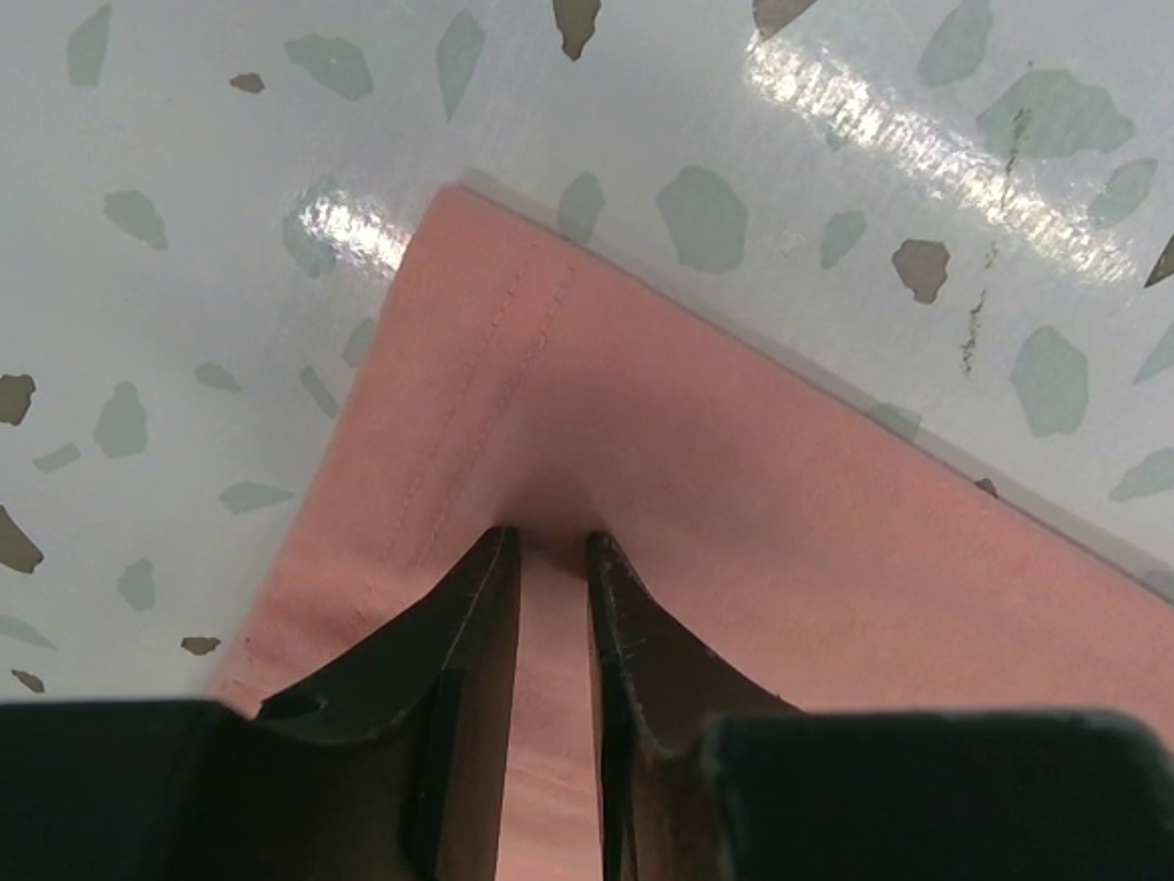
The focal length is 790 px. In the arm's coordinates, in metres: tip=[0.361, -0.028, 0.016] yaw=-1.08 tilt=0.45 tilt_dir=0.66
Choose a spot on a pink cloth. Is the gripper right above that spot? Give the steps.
Pink cloth: pixel (537, 395)
Going straight down, the gripper lands at: (554, 530)
Offset right in the picture ≈ -0.002 m
Offset up in the picture ≈ 0.030 m
Picture right, in the arm's axes = (cos(yaw), sin(yaw)) = (cos(-1.08), sin(-1.08)) = (0.471, -0.882)
Picture up, in the arm's axes = (-sin(yaw), cos(yaw)) = (0.882, 0.471)
Move = offset right * picture right + offset up * picture up = -0.002 * (0.471, -0.882) + 0.030 * (0.882, 0.471) = (0.026, 0.016) m
New position = tip + move = (0.361, -0.028) + (0.026, 0.016) = (0.387, -0.012) m
Distance to move = sqrt(0.026^2 + 0.016^2) = 0.031 m
Lined up (within 0.02 m)? 0.031 >= 0.02, so no
